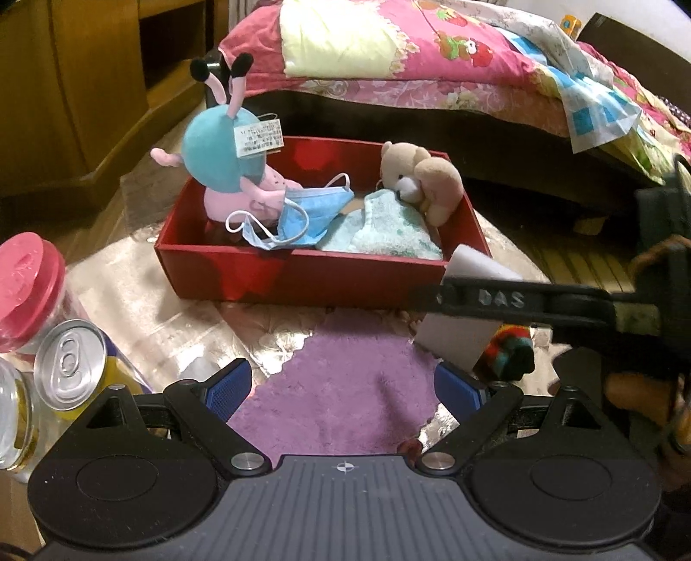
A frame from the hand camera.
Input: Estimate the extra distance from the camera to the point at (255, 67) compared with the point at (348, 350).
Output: Approx. 137 mm.
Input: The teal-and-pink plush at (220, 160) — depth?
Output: Approx. 226 mm.
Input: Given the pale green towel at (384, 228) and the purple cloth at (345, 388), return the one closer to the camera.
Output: The purple cloth.
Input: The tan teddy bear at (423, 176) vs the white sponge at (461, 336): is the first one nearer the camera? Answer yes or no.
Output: No.
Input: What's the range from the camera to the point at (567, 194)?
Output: Approx. 655 mm.
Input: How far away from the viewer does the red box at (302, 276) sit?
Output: Approx. 258 mm.
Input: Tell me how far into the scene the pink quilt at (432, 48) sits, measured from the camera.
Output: Approx. 391 mm.
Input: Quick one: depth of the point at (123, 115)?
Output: Approx. 623 mm.
